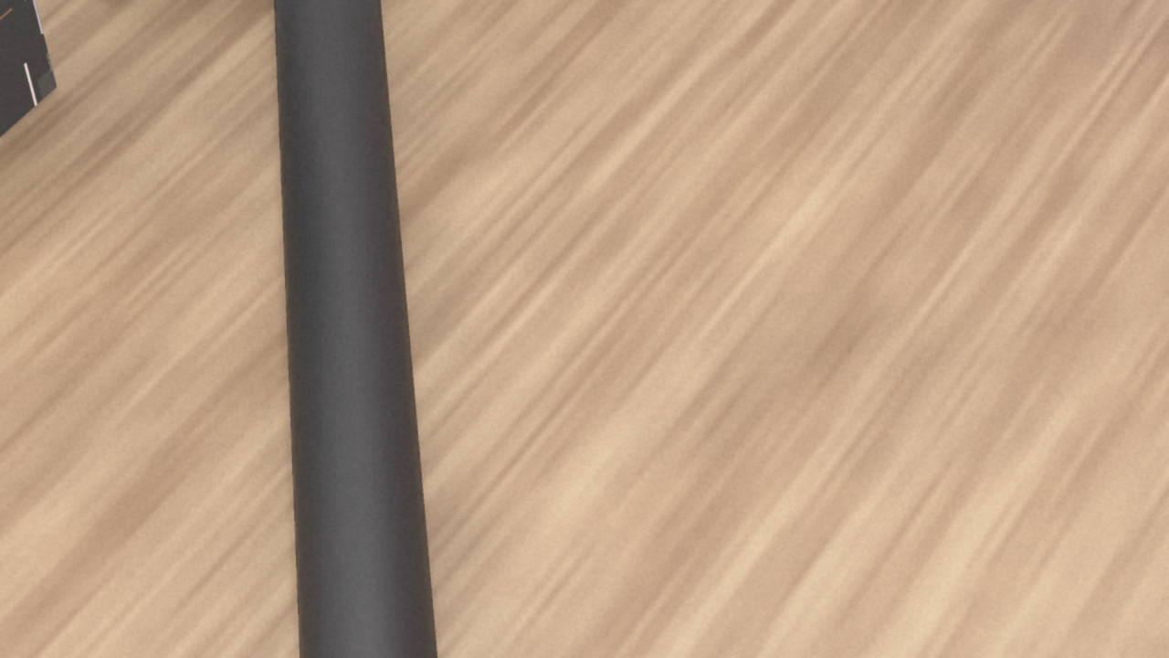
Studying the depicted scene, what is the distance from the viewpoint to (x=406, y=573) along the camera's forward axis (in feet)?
1.464

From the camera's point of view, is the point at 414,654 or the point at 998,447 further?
the point at 998,447

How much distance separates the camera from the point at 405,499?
18.09 inches

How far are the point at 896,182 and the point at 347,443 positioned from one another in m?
0.150

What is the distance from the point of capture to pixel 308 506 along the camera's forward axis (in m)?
0.459

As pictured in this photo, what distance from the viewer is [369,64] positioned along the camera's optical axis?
54.5 centimetres

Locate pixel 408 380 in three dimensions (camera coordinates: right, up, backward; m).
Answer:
(-0.035, -0.010, -0.485)

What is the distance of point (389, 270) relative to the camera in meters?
0.502

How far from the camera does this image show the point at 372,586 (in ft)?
1.445

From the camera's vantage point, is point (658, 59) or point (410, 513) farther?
point (658, 59)

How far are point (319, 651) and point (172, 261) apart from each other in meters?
0.131

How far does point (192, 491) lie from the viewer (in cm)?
49.0

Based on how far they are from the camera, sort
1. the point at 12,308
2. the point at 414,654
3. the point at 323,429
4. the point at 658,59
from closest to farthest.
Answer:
1. the point at 414,654
2. the point at 323,429
3. the point at 12,308
4. the point at 658,59

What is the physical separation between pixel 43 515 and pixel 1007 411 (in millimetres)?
195

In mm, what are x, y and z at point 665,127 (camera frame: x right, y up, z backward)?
(19, 46, -560)

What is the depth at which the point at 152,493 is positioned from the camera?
1.608 ft

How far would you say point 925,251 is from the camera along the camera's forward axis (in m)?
0.530

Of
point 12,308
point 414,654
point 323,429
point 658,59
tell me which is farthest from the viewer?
point 658,59

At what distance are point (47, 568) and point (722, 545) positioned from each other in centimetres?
13.2

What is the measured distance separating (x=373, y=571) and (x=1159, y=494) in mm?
157

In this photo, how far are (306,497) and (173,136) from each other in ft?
0.441

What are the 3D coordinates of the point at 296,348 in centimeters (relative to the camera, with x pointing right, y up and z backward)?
(-5.8, -0.4, -48.8)
